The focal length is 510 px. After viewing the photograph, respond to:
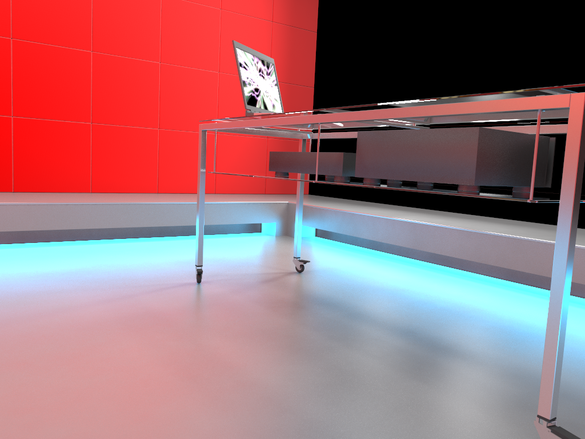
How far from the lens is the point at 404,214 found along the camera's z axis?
321 cm

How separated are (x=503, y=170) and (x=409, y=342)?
59cm

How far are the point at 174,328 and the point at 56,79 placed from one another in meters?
2.61

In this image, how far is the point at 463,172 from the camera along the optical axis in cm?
126

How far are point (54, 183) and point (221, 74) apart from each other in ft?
5.13

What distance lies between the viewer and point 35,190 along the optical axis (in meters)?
3.47

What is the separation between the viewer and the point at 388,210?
3463 millimetres

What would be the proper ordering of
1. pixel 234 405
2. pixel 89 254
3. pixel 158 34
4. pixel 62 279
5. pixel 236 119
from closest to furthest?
pixel 234 405 < pixel 236 119 < pixel 62 279 < pixel 89 254 < pixel 158 34

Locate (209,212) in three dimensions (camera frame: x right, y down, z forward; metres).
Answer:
(-0.55, -0.04, 3.37)

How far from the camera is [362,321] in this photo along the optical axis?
1748 millimetres

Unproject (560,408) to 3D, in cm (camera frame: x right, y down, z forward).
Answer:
(61, 43, 116)

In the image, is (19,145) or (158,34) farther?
(158,34)

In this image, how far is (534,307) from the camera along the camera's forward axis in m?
2.05

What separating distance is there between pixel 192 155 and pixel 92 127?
0.79 meters

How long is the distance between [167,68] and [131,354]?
119 inches

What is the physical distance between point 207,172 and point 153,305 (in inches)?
98.3

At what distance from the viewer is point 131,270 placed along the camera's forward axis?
2.37 metres

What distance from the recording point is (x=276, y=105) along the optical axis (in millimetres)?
2135

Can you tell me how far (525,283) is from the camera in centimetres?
247

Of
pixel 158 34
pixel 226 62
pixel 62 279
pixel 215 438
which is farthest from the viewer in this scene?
pixel 226 62

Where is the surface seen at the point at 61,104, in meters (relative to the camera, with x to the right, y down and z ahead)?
(-1.60, -0.79, 3.50)

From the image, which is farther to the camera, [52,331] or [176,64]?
[176,64]

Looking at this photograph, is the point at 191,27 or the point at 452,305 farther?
the point at 191,27
